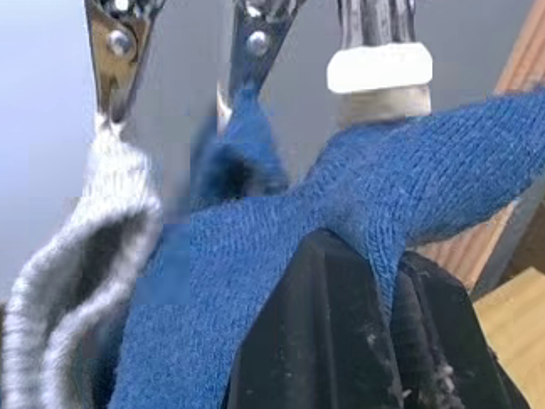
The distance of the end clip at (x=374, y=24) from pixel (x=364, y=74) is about 0.4 in.
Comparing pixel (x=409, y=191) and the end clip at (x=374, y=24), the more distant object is the end clip at (x=374, y=24).
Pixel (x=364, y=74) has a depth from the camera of 5.1 in.
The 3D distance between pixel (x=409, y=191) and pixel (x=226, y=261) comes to 1.4 in.
